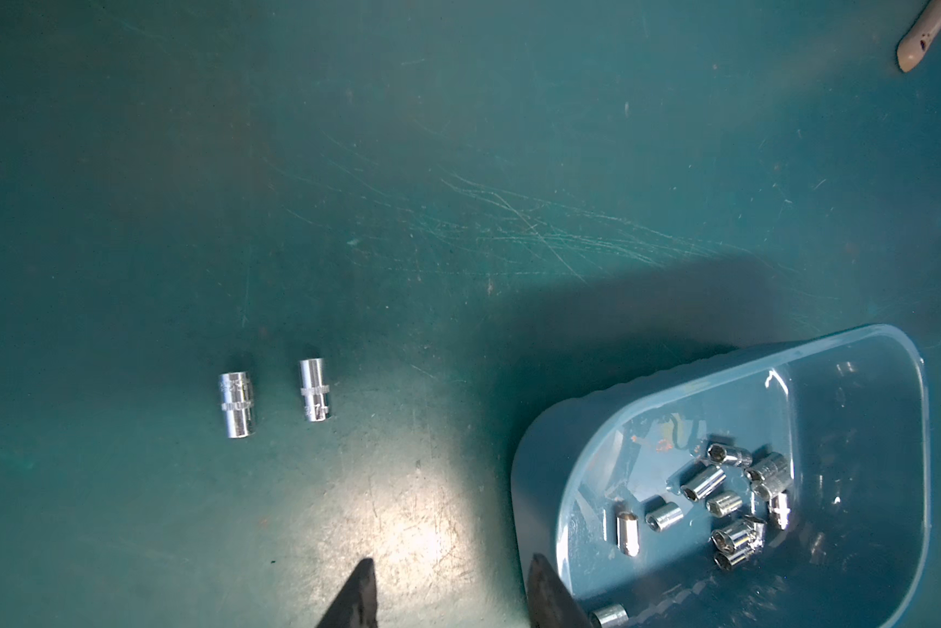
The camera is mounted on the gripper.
The arm's lateral step to align the jaws with the long chromed socket at column 236, row 385 is 3.5 inches left.
The approach-axis offset between the TCP and the long chromed socket at column 236, row 385 is 2.5 inches.
